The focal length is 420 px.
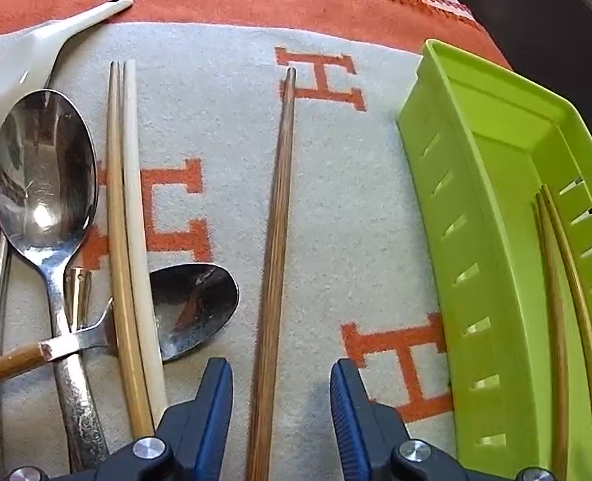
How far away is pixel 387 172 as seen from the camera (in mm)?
186

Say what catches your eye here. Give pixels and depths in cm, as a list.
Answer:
- cloth [345,189]: 17.4 cm

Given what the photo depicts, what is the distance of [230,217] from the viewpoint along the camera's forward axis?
0.15 m

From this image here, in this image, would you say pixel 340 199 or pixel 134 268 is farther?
pixel 340 199

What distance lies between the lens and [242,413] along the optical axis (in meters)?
0.12

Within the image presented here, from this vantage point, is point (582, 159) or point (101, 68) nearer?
point (101, 68)

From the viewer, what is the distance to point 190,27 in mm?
197

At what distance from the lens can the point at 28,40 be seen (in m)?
0.14

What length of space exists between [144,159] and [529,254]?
0.619 ft

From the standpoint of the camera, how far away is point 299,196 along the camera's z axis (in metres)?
0.17

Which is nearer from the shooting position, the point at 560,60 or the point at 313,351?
the point at 313,351

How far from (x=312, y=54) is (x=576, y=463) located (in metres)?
0.25

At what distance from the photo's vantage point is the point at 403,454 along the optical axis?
0.07 meters

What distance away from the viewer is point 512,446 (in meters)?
0.11

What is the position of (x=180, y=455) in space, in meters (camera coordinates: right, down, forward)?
(-0.023, 0.043, 0.073)

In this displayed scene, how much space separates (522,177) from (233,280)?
0.19 metres

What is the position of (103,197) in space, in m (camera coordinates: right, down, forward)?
(-0.070, -0.016, 0.139)

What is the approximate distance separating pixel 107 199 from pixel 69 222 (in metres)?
0.02
